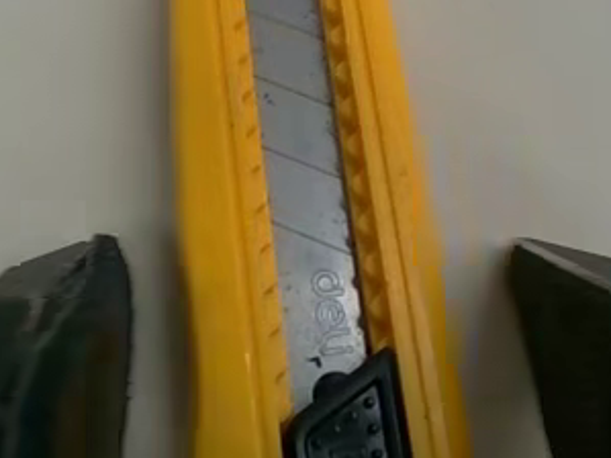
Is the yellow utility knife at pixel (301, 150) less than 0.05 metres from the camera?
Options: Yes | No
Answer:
No
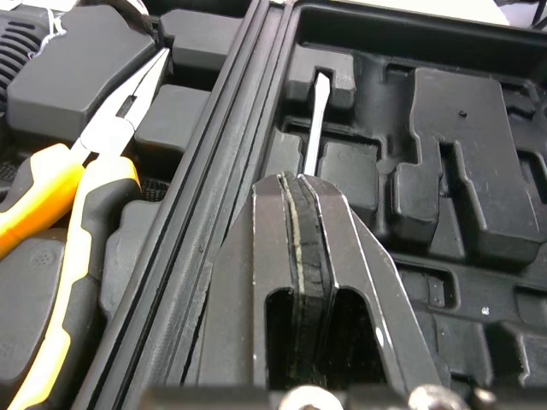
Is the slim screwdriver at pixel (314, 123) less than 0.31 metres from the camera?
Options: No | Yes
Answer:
Yes
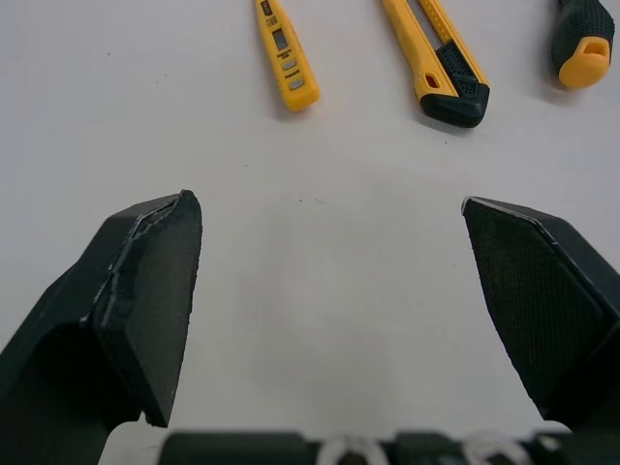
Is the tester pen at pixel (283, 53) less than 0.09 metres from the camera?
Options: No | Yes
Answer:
No
